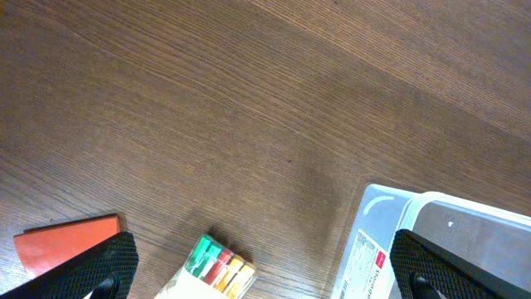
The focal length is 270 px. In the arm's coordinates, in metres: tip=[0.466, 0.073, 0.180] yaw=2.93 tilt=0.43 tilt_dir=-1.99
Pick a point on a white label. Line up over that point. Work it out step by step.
White label: pixel (366, 270)
Going straight down, the gripper lands at: (248, 175)
Gap right in the image ≈ 0.102 m
Gap up in the image ≈ -0.075 m
Image right, in the arm's axes = (cos(yaw), sin(yaw)) = (cos(2.93), sin(2.93)) = (-0.978, 0.210)
Image up, in the arm's axes = (-sin(yaw), cos(yaw)) = (-0.210, -0.978)
Move = gap right * image right + gap up * image up = 0.102 * (-0.978, 0.210) + (-0.075) * (-0.210, -0.978) = (-0.084, 0.095) m
Target = tip + move = (0.466, 0.073) + (-0.084, 0.095) = (0.382, 0.168) m
Length of the move = sqrt((-0.084)^2 + 0.095^2) = 0.127 m
Lined up before the move (within 0.02 m)? 0.127 >= 0.02, so no
